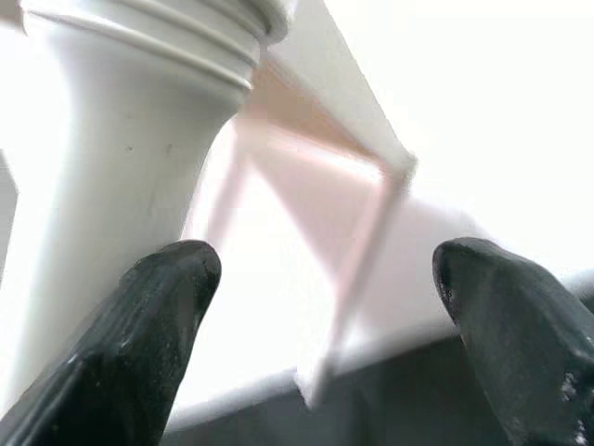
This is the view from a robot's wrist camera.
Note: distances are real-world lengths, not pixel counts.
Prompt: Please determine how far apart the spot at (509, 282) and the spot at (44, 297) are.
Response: ~89 mm

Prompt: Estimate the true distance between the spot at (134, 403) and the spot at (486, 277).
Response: ~71 mm

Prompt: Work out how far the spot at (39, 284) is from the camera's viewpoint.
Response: ~73 mm

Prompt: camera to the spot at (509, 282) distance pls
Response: ~70 mm

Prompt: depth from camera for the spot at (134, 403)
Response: ~62 mm

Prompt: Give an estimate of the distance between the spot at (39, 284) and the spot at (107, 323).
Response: ~22 mm

